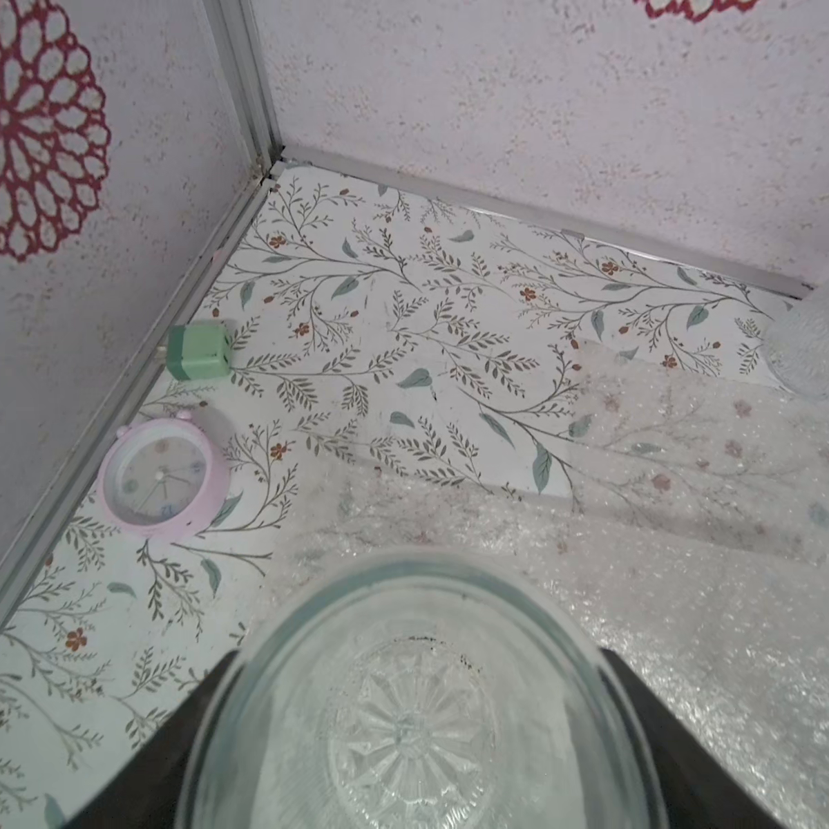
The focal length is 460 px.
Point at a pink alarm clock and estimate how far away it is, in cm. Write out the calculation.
Location: (165, 473)
Endpoints: (147, 420), (179, 539)
Span in the image = sqrt((179 - 147)^2 + (539 - 420)^2) = 123 px
True span: about 8.7 cm
Depth = focal length * true span / span in the image = 460 * 8.7 / 123 = 32.5 cm
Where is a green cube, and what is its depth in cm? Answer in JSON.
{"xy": [197, 343], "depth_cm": 38.8}
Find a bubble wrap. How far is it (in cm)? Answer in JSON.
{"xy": [759, 545], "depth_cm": 35.7}
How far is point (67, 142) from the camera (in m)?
0.351
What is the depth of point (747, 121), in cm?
38.6
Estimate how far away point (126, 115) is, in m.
0.393
